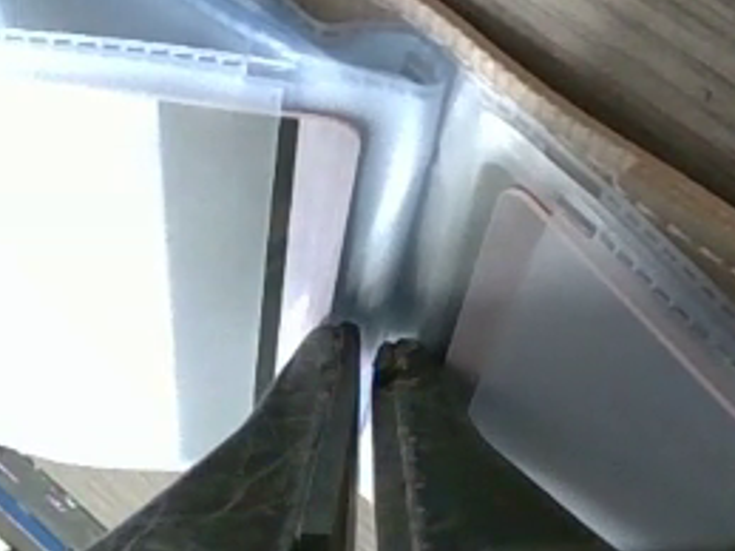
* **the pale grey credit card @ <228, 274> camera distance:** 135 mm
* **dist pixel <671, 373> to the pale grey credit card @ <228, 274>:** 52 mm
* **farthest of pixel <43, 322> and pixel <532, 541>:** Pixel <43, 322>
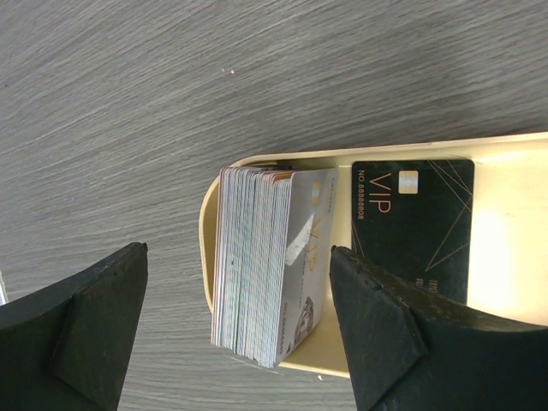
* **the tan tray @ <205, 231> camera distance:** 187 mm
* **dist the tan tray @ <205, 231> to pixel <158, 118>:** 96 mm
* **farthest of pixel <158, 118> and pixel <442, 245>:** Pixel <158, 118>
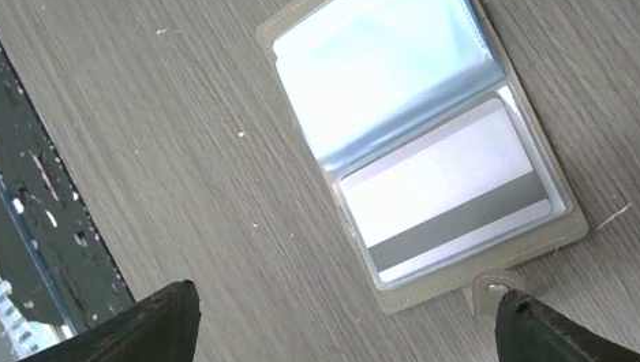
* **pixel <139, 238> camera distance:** 366 mm
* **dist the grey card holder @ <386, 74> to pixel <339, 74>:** 24 mm
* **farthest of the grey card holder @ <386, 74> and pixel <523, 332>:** The grey card holder @ <386, 74>
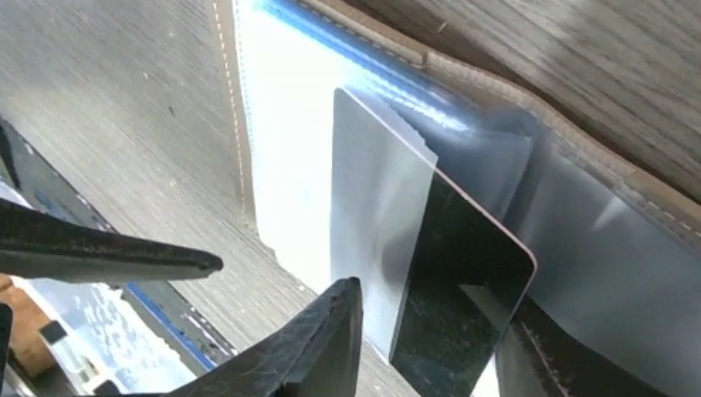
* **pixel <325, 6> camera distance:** 133 mm
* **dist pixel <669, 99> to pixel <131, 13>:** 176 mm
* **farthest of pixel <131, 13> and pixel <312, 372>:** Pixel <131, 13>
